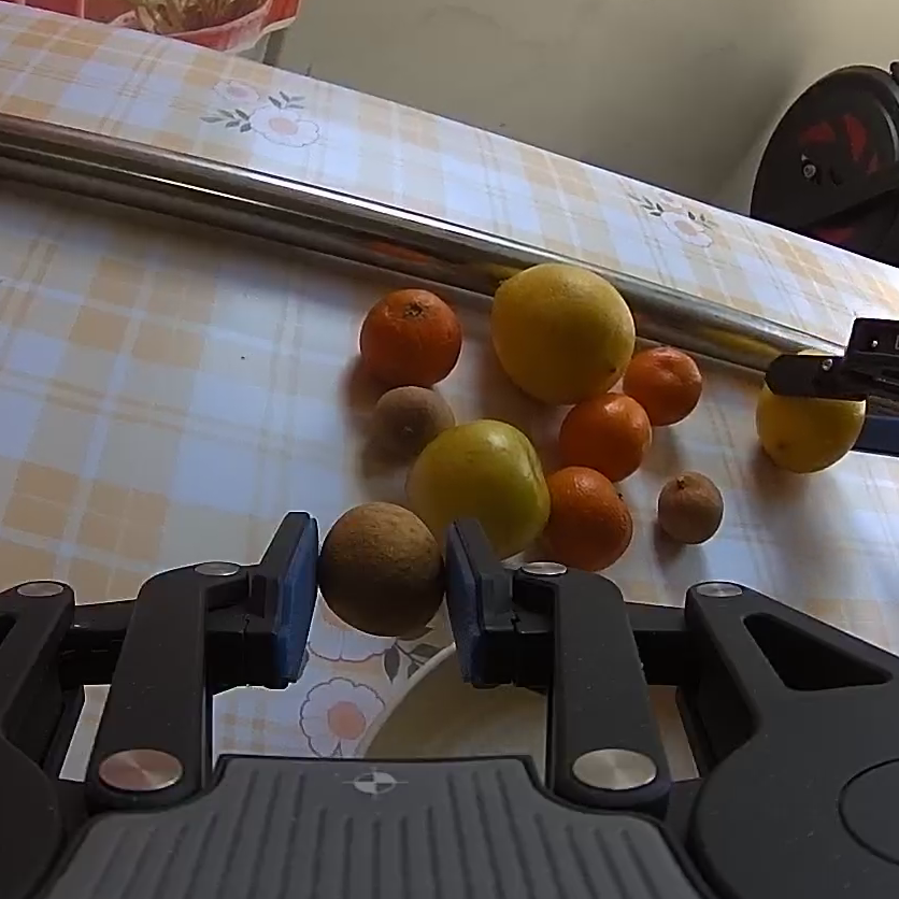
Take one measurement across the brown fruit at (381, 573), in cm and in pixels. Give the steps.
Physical span ≈ 2.4 cm
Endpoints: (381, 502), (381, 637)
Span in pixels = 637 − 502 = 135 px
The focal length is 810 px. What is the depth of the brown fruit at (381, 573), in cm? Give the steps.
Distance from the camera = focal length × physical span / span in pixels = 810 × 2.4 / 135 = 14.4 cm
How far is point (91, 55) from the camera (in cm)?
42.1
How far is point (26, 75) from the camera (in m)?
0.386
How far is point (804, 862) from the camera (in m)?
0.045
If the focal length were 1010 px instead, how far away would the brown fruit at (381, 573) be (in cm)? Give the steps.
Distance from the camera = focal length × physical span / span in pixels = 1010 × 2.4 / 135 = 18.0 cm
